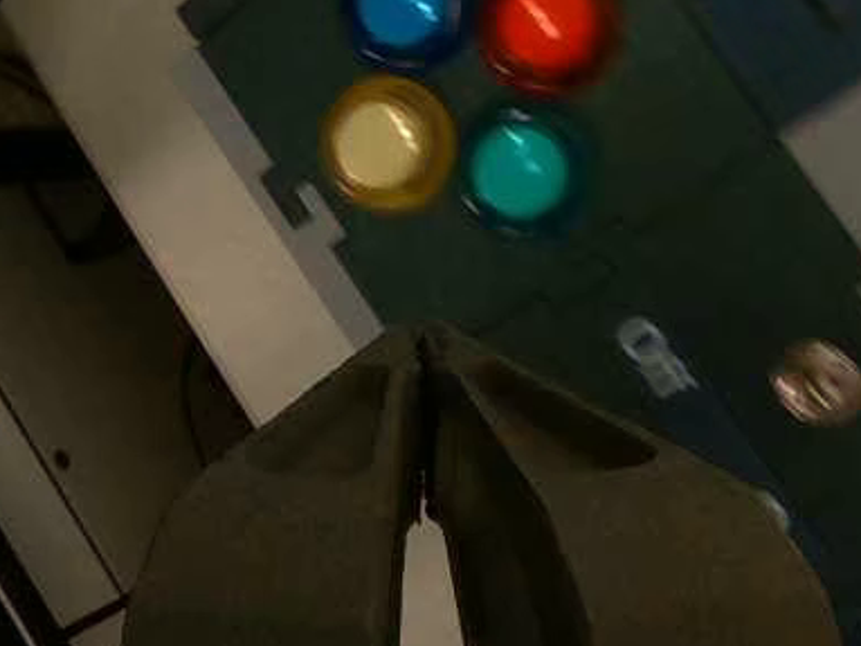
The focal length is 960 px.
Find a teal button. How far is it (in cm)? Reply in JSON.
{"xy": [520, 158], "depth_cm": 21.5}
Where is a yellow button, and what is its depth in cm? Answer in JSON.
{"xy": [387, 124], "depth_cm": 22.4}
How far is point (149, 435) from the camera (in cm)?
53.5
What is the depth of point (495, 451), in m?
0.092
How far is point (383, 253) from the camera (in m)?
0.233
